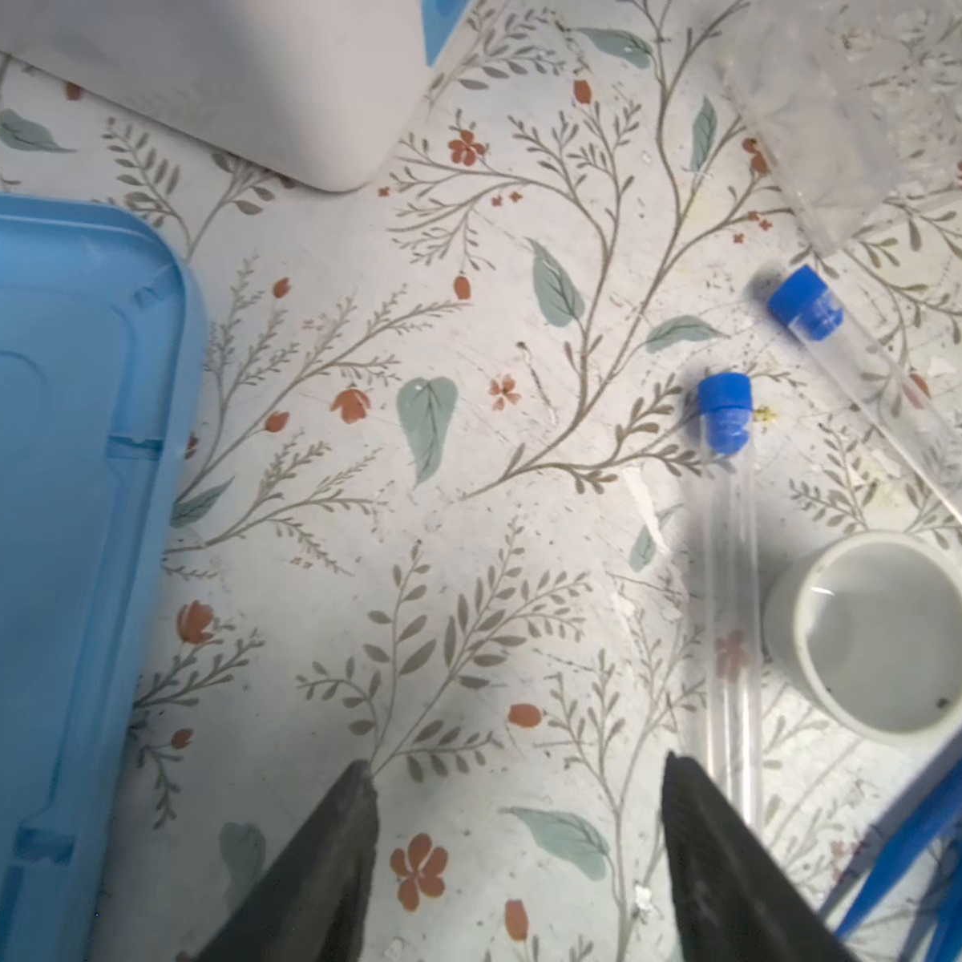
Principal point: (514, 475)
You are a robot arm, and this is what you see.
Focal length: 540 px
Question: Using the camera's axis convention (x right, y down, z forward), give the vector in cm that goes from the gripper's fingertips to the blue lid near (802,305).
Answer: 8.9, -10.2, 7.4

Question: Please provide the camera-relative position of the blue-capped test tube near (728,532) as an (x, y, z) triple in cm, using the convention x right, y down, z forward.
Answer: 6.3, 1.5, 16.4

